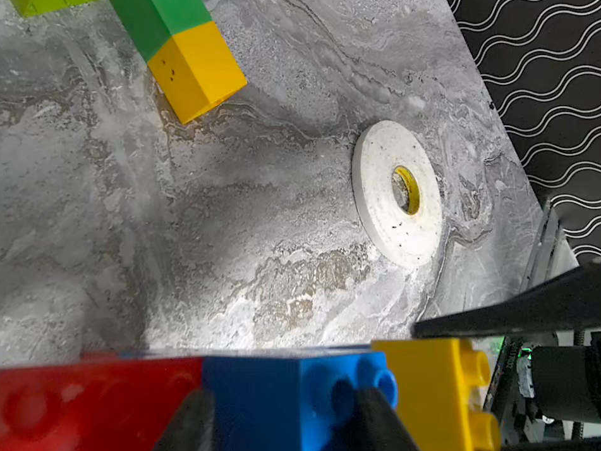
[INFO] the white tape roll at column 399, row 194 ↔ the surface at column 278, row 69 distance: 152 mm
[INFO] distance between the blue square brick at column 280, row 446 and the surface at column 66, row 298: 138 mm
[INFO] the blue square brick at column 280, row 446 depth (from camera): 89 mm
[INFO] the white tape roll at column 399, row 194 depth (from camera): 379 mm
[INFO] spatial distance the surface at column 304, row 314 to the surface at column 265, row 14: 205 mm
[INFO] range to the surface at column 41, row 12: 193 mm
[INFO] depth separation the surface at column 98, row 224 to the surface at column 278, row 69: 104 mm
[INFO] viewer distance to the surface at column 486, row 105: 567 mm
